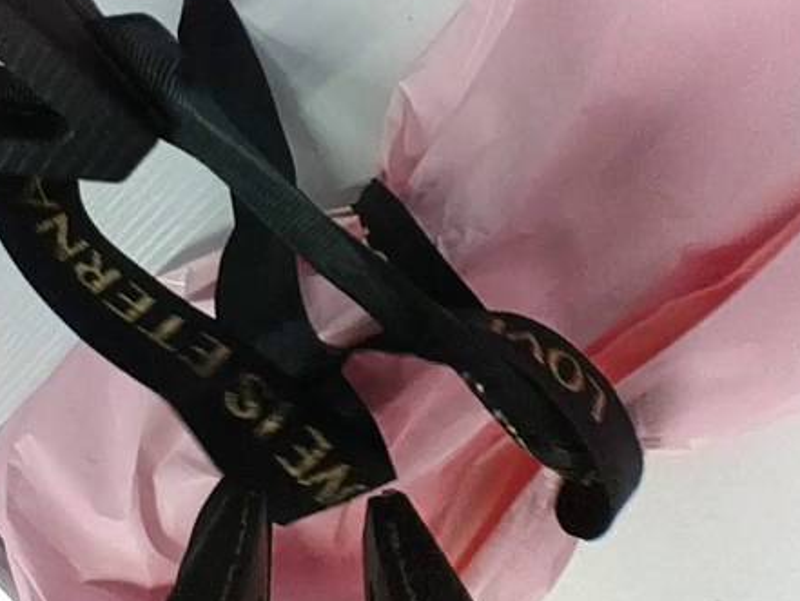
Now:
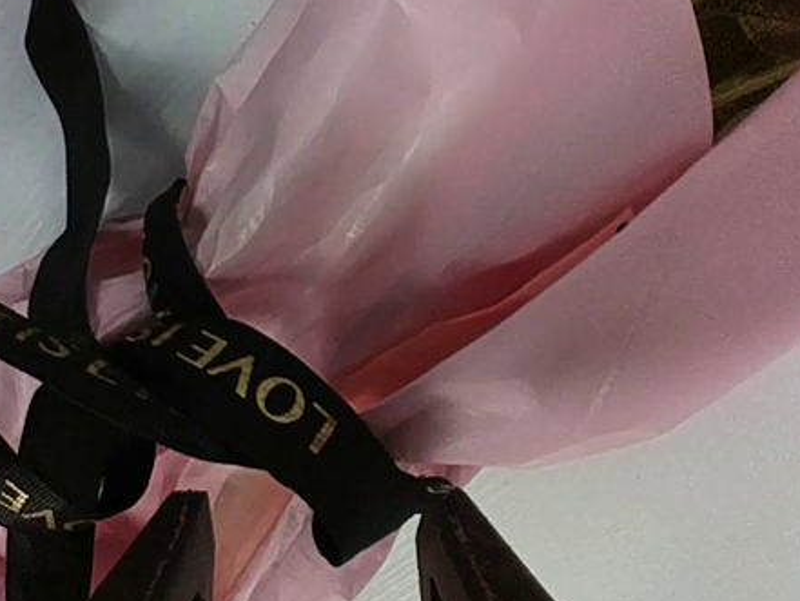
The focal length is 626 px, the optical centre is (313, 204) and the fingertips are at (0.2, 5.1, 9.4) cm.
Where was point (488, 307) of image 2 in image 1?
[714, 285]
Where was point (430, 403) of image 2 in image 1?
[665, 376]
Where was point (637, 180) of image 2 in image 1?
out of view
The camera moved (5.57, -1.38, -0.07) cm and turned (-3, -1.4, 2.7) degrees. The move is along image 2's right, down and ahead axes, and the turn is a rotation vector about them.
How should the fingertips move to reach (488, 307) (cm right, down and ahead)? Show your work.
In image 1: (714, 285)
Lens distortion: too large to triangulate
Depth ≈ 11.9 cm
Right of the camera ≈ 3.5 cm
Down from the camera ≈ 2.0 cm
From the fingertips = (right, down, depth) − fingertips = (3.5, 2.0, 11.9) − (0.2, 5.1, 9.4) = (3.3, -3.1, 2.5) cm
Between the fingers? no
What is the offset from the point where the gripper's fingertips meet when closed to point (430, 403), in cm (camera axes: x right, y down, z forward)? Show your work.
In image 1: (665, 376)
Lens distortion: too large to triangulate
Depth ≈ 11.6 cm
Right of the camera ≈ 2.3 cm
Down from the camera ≈ 3.9 cm
From the fingertips = (right, down, depth) − fingertips = (2.3, 3.9, 11.6) − (0.2, 5.1, 9.4) = (2.1, -1.2, 2.2) cm
Between the fingers? no
